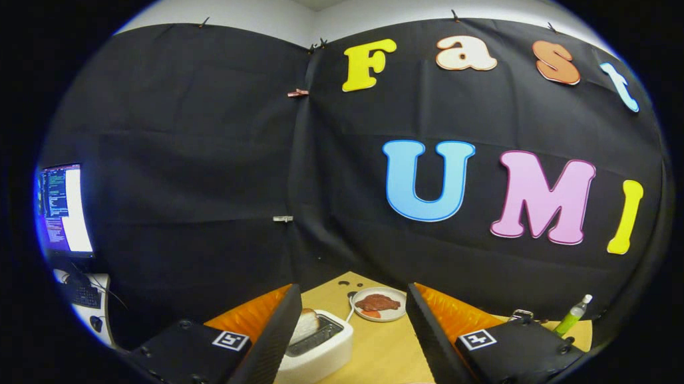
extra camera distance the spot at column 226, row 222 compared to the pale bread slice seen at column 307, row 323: 479 millimeters
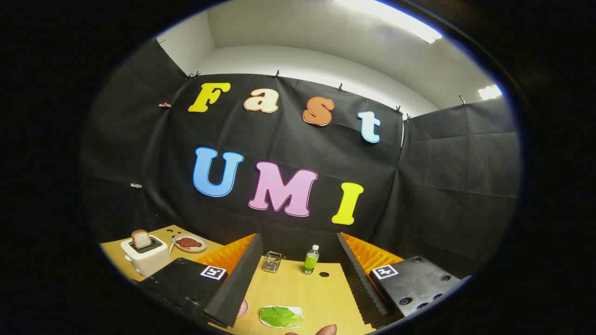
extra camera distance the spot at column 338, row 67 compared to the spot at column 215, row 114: 236 millimeters
